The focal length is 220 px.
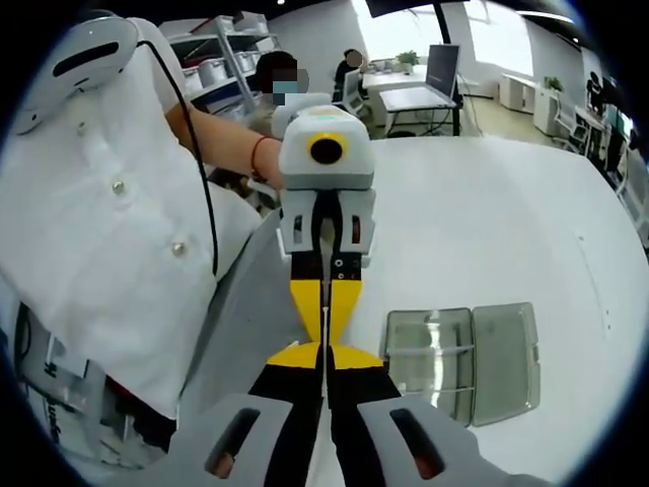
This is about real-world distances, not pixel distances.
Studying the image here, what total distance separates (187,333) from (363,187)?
0.22 m

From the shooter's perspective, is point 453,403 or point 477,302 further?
point 477,302

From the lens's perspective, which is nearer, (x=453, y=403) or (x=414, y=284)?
(x=453, y=403)

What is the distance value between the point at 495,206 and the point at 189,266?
559 mm

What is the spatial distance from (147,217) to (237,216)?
13.0cm

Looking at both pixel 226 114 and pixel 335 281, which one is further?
pixel 226 114

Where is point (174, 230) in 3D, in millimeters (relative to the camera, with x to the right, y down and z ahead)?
(-142, -16, 167)

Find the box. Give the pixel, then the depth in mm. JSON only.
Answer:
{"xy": [431, 359], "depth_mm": 243}

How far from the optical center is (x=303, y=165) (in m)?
0.15

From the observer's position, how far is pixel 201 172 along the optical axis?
20.6 cm

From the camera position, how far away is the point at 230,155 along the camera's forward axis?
0.27 m

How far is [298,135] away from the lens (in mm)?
134

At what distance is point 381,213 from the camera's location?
450mm

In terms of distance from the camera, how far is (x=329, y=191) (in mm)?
182

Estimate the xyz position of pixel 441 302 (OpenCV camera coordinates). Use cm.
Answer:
(18.1, 8.6, 29.2)

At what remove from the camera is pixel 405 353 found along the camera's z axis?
0.830 ft

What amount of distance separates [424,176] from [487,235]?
0.774ft

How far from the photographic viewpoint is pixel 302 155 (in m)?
0.15
